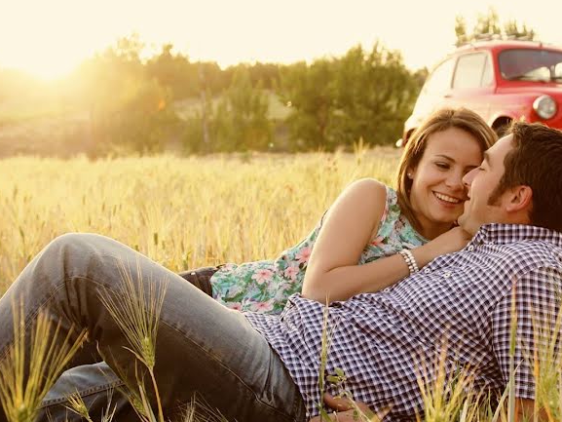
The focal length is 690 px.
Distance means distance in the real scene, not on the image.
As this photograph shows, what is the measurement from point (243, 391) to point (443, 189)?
3.12ft

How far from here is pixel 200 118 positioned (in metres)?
30.2

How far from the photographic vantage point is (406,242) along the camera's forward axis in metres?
2.21

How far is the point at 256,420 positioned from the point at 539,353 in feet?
2.17

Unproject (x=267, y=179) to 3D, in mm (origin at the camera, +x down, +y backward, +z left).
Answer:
(-260, -5802, 114)

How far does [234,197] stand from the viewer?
15.8ft

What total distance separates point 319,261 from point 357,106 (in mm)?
25382

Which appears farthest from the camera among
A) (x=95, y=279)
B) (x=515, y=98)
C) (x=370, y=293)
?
(x=515, y=98)

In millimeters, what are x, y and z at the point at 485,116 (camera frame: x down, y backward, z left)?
(-1030, -7642, -2234)

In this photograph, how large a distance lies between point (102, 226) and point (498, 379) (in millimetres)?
2172

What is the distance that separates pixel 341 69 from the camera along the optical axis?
2749 centimetres

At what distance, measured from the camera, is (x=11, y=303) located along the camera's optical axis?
1.58m

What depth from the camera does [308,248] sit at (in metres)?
2.38

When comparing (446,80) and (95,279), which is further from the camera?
(446,80)

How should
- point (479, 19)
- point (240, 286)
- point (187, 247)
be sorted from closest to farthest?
1. point (240, 286)
2. point (187, 247)
3. point (479, 19)

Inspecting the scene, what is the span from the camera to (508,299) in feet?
5.34

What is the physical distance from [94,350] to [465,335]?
1001 mm

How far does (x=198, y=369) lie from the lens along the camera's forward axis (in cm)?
160

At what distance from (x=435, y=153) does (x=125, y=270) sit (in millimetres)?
1108

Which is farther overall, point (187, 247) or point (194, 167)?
point (194, 167)

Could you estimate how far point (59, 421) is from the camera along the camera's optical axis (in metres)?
1.76

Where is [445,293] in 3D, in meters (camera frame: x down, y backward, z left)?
(0.21, -1.73, -0.41)

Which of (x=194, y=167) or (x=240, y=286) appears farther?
(x=194, y=167)
